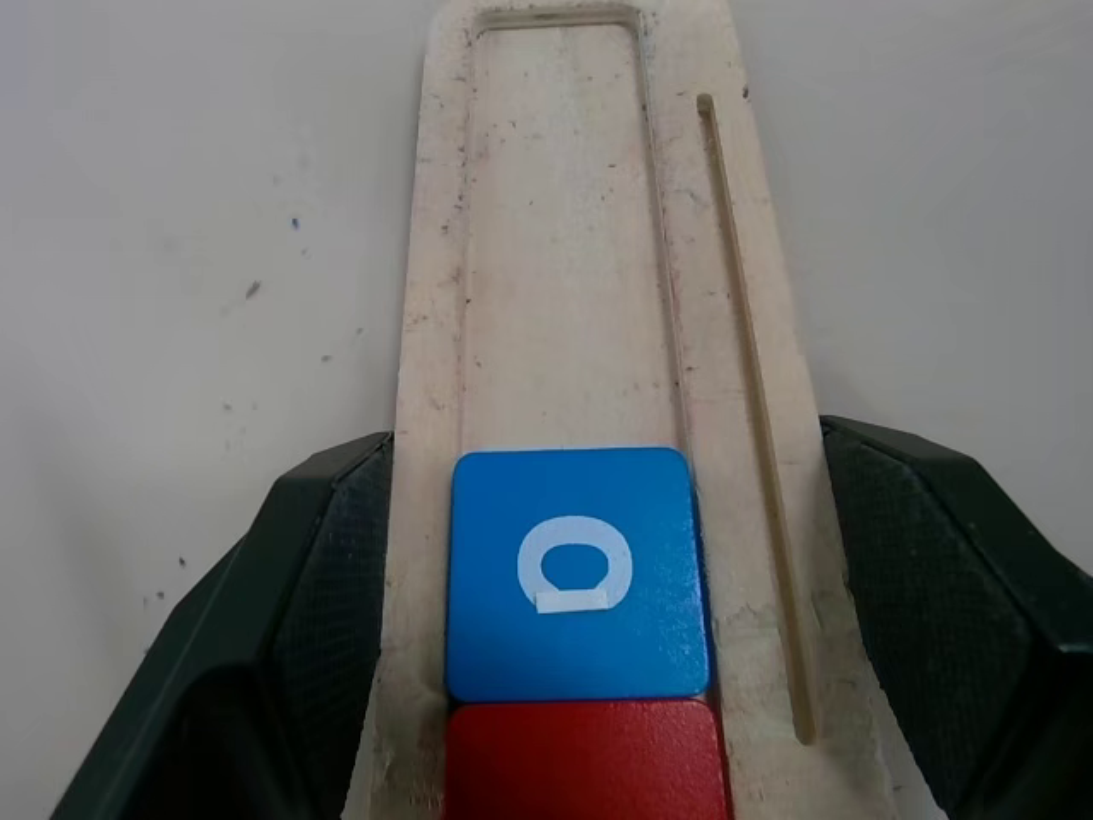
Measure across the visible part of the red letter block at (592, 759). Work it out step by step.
Physical size ≈ 3.0 cm
Endpoints: (448, 759), (719, 759)
Apparent size = 719 − 448 = 271 px
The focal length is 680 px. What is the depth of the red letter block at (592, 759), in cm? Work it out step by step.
Depth = focal length × physical size ÷ apparent size = 680 × 3.0 ÷ 271 = 7.5 cm
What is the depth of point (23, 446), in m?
0.103
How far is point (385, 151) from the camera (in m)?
0.123
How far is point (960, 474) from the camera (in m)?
0.075
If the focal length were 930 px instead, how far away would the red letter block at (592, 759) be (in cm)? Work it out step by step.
Depth = focal length × physical size ÷ apparent size = 930 × 3.0 ÷ 271 = 10.3 cm
